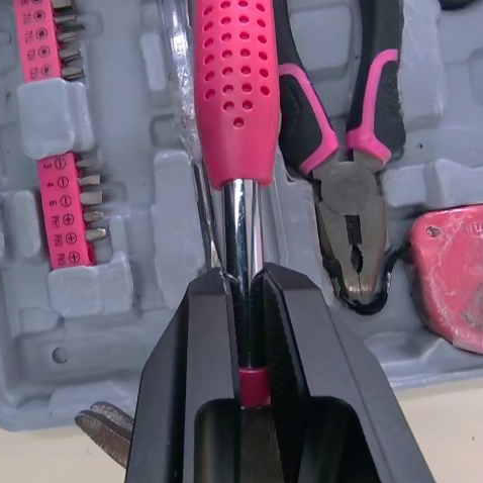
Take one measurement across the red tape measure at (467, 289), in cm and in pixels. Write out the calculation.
True span: about 5.6 cm
Edge pixels: (467, 206), (467, 350)
Apparent span = 350 - 206 = 144 px
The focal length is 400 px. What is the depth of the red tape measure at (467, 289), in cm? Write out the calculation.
Depth = focal length * true span / apparent span = 400 * 5.6 / 144 = 15.6 cm
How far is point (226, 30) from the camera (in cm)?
9.8
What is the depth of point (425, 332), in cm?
16.2
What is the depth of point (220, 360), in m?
0.062
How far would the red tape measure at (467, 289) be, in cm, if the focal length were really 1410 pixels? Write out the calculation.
Depth = focal length * true span / apparent span = 1410 * 5.6 / 144 = 54.8 cm
